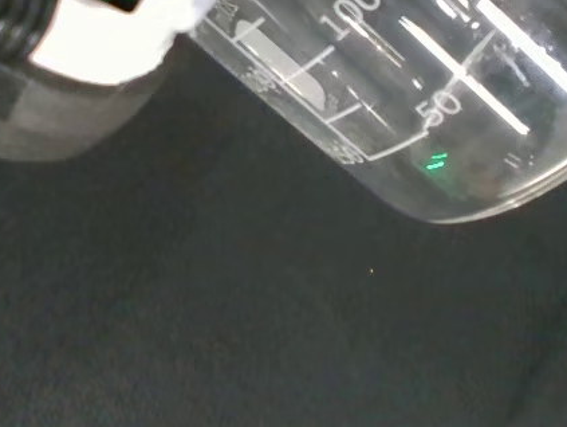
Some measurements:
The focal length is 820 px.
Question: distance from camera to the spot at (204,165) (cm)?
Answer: 27.7 centimetres

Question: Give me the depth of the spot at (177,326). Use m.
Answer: 0.279 metres

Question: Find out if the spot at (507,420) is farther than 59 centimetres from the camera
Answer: no

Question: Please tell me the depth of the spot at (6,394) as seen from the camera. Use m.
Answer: 0.260 metres

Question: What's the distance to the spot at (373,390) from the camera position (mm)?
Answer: 308 millimetres

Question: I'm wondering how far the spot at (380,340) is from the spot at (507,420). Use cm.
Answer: 6.5 centimetres

